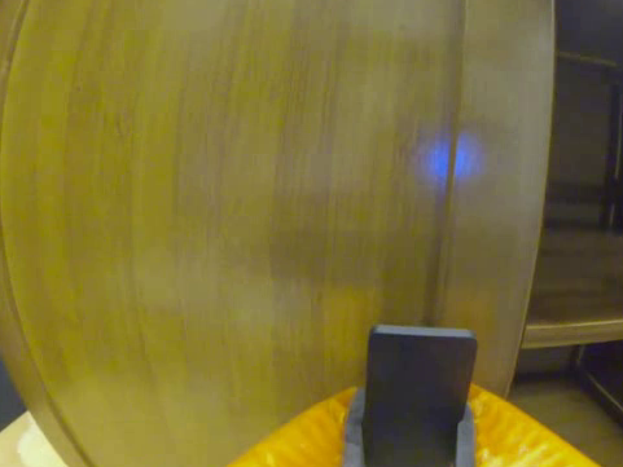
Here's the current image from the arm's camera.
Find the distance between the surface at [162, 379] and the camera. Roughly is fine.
7 in.
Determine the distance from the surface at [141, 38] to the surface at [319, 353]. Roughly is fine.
6 in.
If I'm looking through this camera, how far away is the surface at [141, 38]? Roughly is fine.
6 in.
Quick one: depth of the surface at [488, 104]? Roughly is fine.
5 in.
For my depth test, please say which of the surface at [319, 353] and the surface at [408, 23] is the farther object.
The surface at [319, 353].
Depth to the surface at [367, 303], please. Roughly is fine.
6 in.
